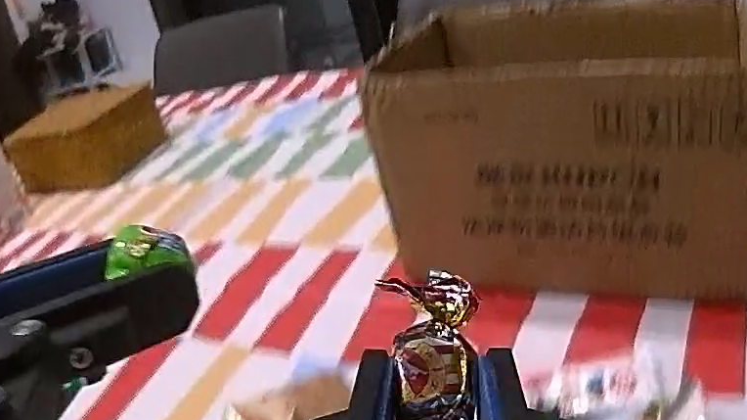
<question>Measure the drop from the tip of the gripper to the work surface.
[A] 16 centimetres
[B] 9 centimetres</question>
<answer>[A]</answer>
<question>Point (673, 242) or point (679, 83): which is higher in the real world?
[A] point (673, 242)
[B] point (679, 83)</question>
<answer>[B]</answer>
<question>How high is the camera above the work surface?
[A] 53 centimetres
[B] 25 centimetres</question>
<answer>[B]</answer>
